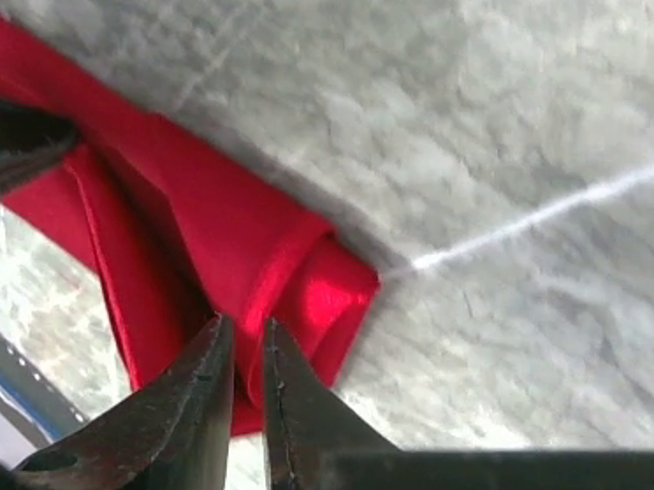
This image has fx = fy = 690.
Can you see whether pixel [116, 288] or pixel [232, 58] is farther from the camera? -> pixel [116, 288]
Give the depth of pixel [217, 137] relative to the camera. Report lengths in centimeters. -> 20.2
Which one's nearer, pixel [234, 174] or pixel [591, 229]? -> pixel [591, 229]
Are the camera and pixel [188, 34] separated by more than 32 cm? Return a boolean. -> false
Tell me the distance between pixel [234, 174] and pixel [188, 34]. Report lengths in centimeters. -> 4.0
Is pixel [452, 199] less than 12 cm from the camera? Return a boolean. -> false
